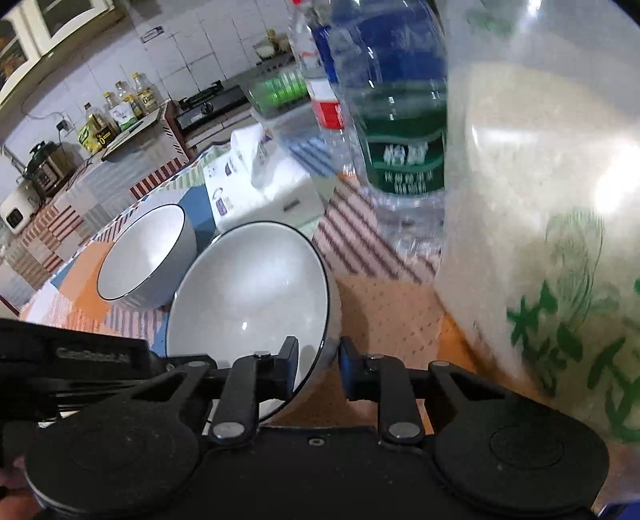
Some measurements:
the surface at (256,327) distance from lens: 17.3 centimeters
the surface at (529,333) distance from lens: 6.6 centimeters
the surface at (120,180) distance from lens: 101.0 centimeters
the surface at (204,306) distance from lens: 17.7 centimeters
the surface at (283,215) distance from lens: 26.8 centimeters
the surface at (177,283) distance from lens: 24.7 centimeters
